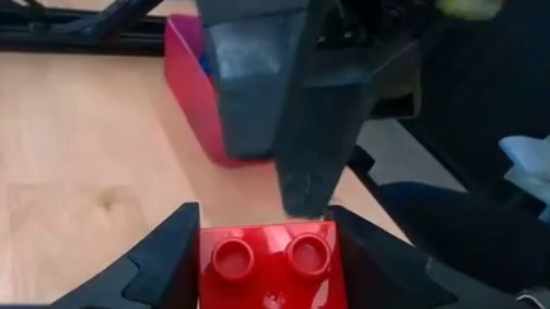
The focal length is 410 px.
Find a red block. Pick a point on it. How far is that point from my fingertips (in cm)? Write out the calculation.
Where the fingertips would meet: at (263, 231), depth ≈ 11.0 cm
Red block: at (274, 308), depth ≈ 8.7 cm
Ahead = object depth - fingertip depth = 8.7 - 11.0 = -2.3 cm
Right of the fingertips ≈ 0.0 cm
Down from the fingertips ≈ 1.2 cm
Distance = √(ahead² + right² + down²) = √((-2.3)² + 0.0² + 1.2²) = 2.6 cm
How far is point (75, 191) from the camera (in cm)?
31.8
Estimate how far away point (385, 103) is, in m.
0.202
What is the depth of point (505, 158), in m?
1.881
